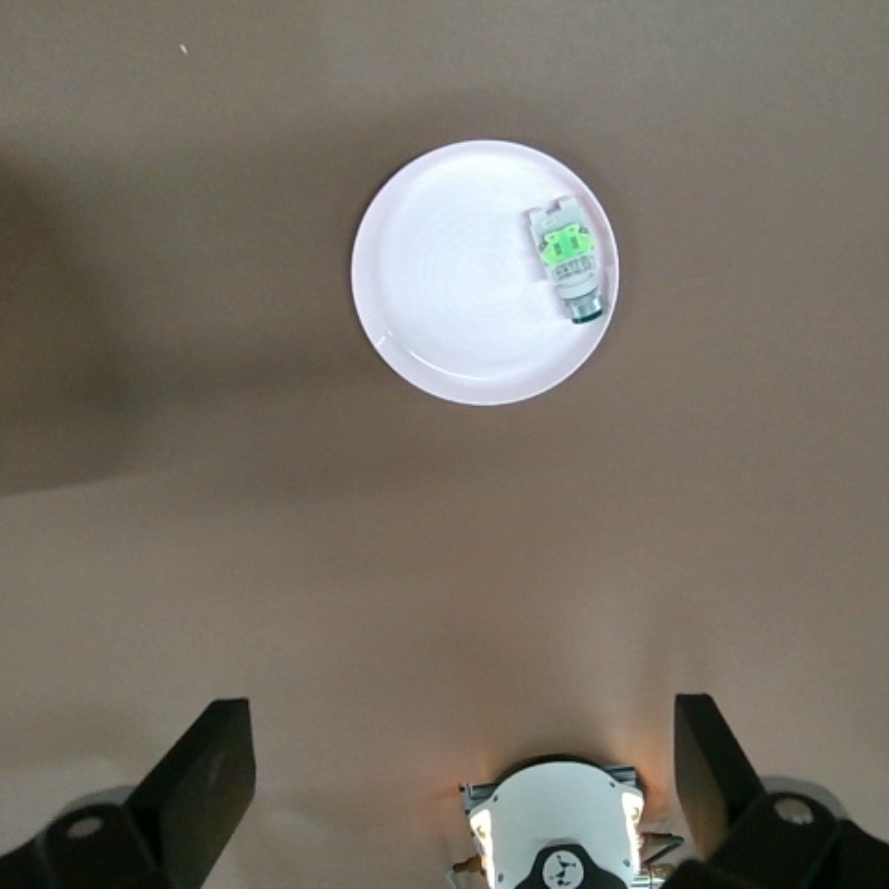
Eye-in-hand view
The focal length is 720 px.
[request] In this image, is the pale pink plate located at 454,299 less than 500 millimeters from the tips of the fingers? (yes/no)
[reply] Yes
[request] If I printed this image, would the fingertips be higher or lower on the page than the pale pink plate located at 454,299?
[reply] Lower
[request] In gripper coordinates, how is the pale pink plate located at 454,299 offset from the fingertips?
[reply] 26 millimeters to the left; 124 millimeters up; 366 millimeters forward
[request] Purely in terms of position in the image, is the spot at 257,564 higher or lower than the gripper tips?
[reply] Higher
